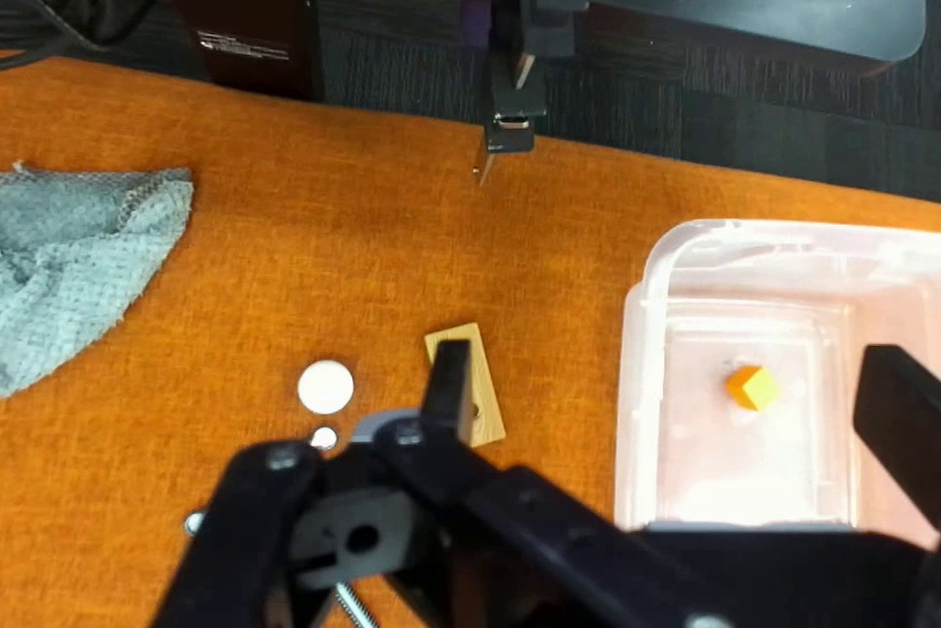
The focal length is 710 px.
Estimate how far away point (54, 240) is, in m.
0.471
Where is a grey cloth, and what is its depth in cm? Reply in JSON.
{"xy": [42, 279], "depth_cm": 45.3}
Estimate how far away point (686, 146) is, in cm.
108.9
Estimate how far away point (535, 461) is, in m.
0.530
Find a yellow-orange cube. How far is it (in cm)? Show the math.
Location: (752, 387)
Opposite edges: (736, 369), (768, 405)
Span in the image = √((768 − 736)² + (405 − 369)²) = 48 px
True span ≈ 3.6 cm
Distance from the camera = focal length × true span / span in the image = 710 × 3.6 / 48 = 53.2 cm
